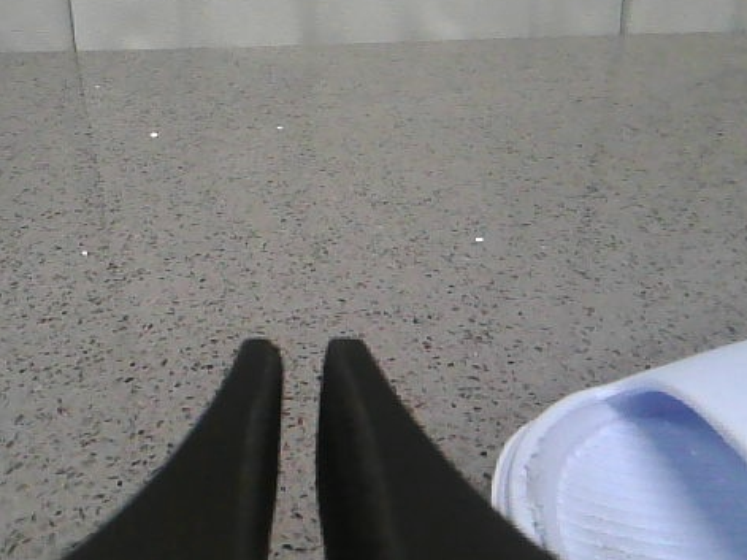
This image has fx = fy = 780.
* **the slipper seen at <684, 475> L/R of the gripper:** right
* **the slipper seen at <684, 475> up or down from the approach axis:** down
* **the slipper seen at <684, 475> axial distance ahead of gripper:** 5.3 cm
